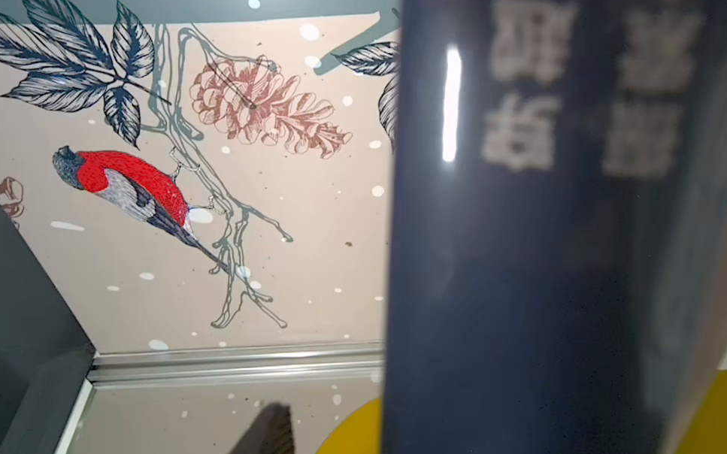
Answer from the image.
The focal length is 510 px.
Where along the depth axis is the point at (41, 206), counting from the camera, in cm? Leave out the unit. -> 66.7
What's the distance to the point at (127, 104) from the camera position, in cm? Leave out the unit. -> 55.5
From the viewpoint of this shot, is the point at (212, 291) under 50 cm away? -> no
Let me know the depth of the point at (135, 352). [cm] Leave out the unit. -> 88.5
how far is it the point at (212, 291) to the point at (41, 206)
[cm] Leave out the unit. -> 23.0
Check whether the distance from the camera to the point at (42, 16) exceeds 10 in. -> yes
